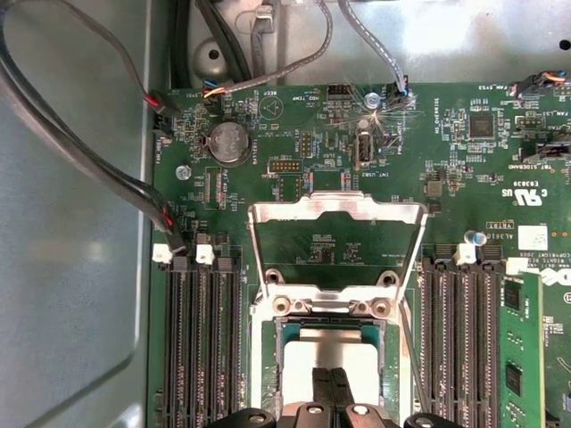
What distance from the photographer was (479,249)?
15.9 cm

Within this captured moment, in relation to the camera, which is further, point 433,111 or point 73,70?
point 433,111

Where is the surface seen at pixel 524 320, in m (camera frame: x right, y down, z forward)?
(0.098, 0.042, 0.143)

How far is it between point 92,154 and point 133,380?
0.366ft

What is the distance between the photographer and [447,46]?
0.187 metres

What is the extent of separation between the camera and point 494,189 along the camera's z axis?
166mm

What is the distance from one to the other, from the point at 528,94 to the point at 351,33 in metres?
0.093

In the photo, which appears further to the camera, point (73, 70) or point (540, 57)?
point (540, 57)

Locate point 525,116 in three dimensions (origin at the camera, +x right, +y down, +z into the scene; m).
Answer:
(0.114, -0.049, 0.166)

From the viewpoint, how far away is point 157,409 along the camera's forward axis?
171 millimetres

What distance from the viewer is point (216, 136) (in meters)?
0.167

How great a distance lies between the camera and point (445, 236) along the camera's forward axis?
0.167 metres

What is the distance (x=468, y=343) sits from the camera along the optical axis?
16.2cm

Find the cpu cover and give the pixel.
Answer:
[338,208]

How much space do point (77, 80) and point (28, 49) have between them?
21mm

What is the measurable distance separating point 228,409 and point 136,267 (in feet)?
0.264

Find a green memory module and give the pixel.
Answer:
(519, 358)

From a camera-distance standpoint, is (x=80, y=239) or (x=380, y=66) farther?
(x=380, y=66)

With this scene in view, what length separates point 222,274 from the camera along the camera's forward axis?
16.4 centimetres
